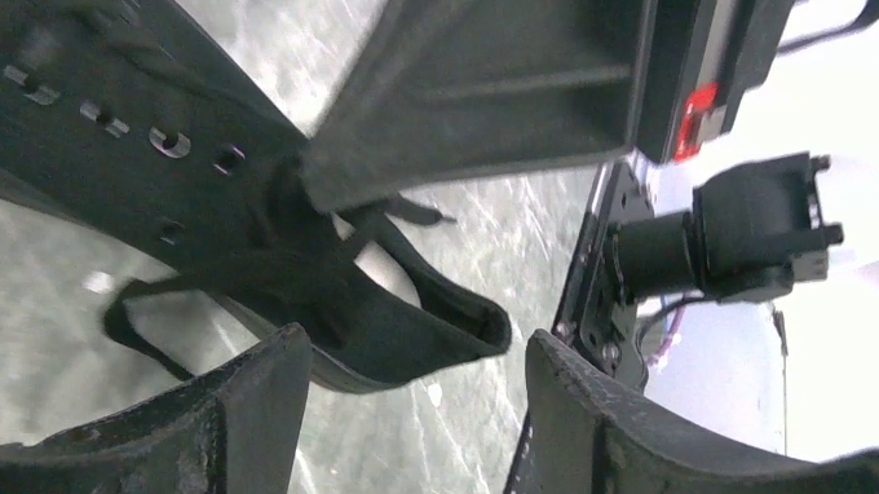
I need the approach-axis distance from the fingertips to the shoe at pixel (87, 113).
0.04 m

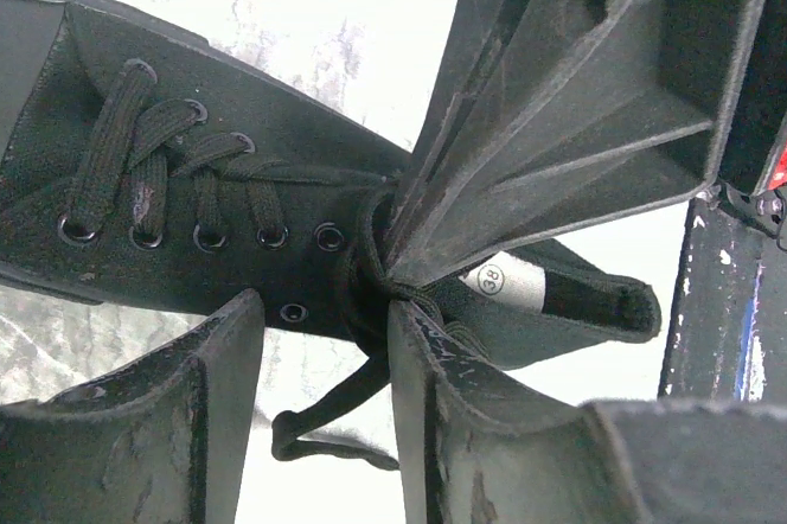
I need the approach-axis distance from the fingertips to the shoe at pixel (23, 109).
0.02 m

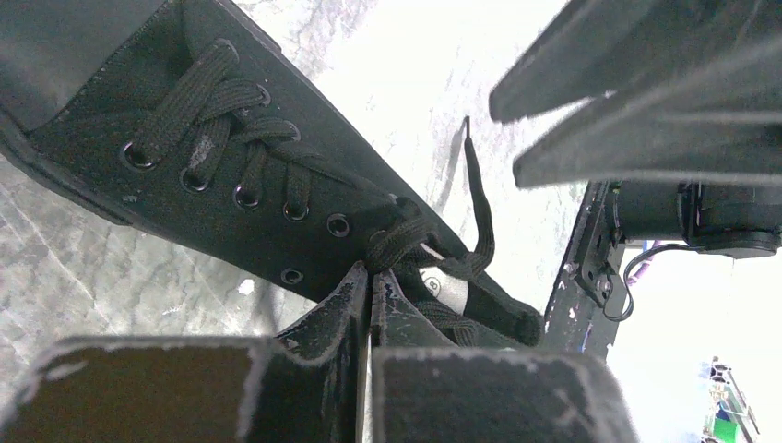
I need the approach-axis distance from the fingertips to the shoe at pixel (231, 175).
0.01 m

